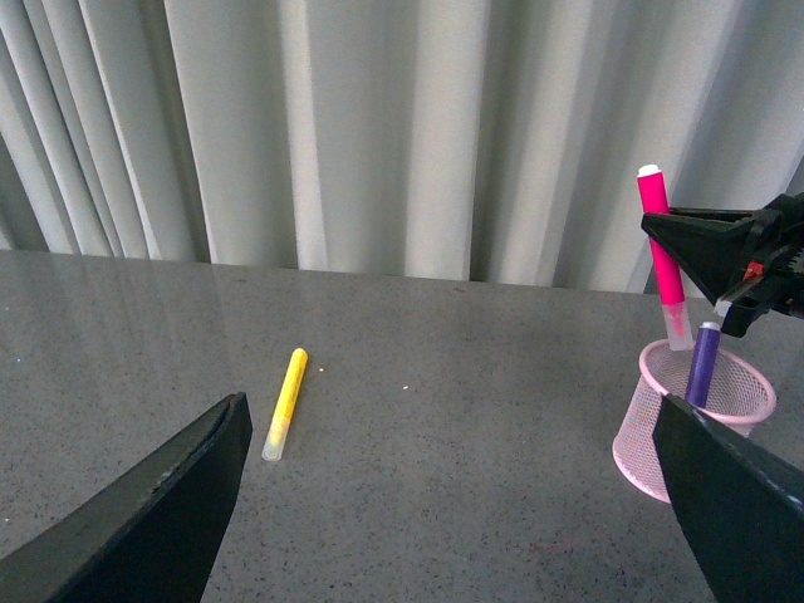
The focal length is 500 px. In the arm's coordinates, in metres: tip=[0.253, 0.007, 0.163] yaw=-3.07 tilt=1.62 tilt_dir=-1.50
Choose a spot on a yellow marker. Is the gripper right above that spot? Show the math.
Yellow marker: pixel (271, 451)
Spot straight below the gripper: below the picture
Offset right in the picture ≈ -0.107 m
Offset up in the picture ≈ 0.229 m
Picture right, in the arm's axes = (cos(yaw), sin(yaw)) = (cos(-3.07), sin(-3.07)) = (-0.997, -0.072)
Picture up, in the arm's axes = (-sin(yaw), cos(yaw)) = (0.072, -0.997)
Move = offset right * picture right + offset up * picture up = -0.107 * (-0.997, -0.072) + 0.229 * (0.072, -0.997) = (0.123, -0.221) m
Goal = tip + move = (0.253, 0.007) + (0.123, -0.221) = (0.376, -0.214) m
Length of the move = sqrt(0.123^2 + (-0.221)^2) = 0.253 m
Lined up (within 0.02 m)? 0.253 >= 0.02, so no
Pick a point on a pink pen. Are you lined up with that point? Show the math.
Pink pen: pixel (648, 179)
Spot straight below the gripper: below the picture
Offset right in the picture ≈ 0.142 m
Offset up in the picture ≈ 0.223 m
Picture right, in the arm's axes = (cos(yaw), sin(yaw)) = (cos(-3.07), sin(-3.07)) = (-0.997, -0.072)
Picture up, in the arm's axes = (-sin(yaw), cos(yaw)) = (0.072, -0.997)
Move = offset right * picture right + offset up * picture up = 0.142 * (-0.997, -0.072) + 0.223 * (0.072, -0.997) = (-0.126, -0.233) m
Goal = tip + move = (0.253, 0.007) + (-0.126, -0.233) = (0.127, -0.226) m
Length of the move = sqrt((-0.126)^2 + (-0.233)^2) = 0.265 m
Lined up (within 0.02 m)? 0.265 >= 0.02, so no
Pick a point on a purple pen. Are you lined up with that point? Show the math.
Purple pen: pixel (707, 339)
Spot straight below the gripper: below the picture
Offset right in the picture ≈ 0.222 m
Offset up in the picture ≈ 0.235 m
Picture right, in the arm's axes = (cos(yaw), sin(yaw)) = (cos(-3.07), sin(-3.07)) = (-0.997, -0.072)
Picture up, in the arm's axes = (-sin(yaw), cos(yaw)) = (0.072, -0.997)
Move = offset right * picture right + offset up * picture up = 0.222 * (-0.997, -0.072) + 0.235 * (0.072, -0.997) = (-0.204, -0.250) m
Goal = tip + move = (0.253, 0.007) + (-0.204, -0.250) = (0.049, -0.243) m
Length of the move = sqrt((-0.204)^2 + (-0.250)^2) = 0.323 m
Lined up (within 0.02 m)? 0.323 >= 0.02, so no
